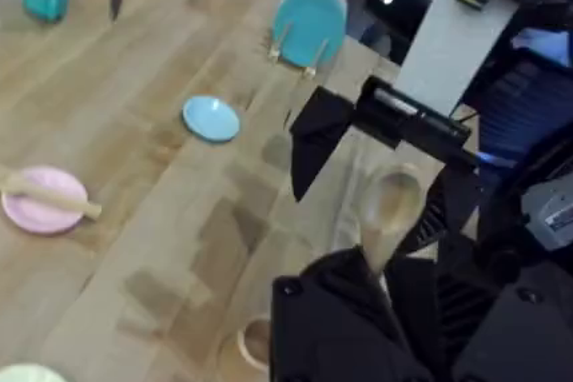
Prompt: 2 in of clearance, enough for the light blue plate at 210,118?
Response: no

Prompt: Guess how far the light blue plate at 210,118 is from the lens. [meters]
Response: 0.668 m

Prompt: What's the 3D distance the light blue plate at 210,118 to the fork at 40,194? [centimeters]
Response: 26.2 cm

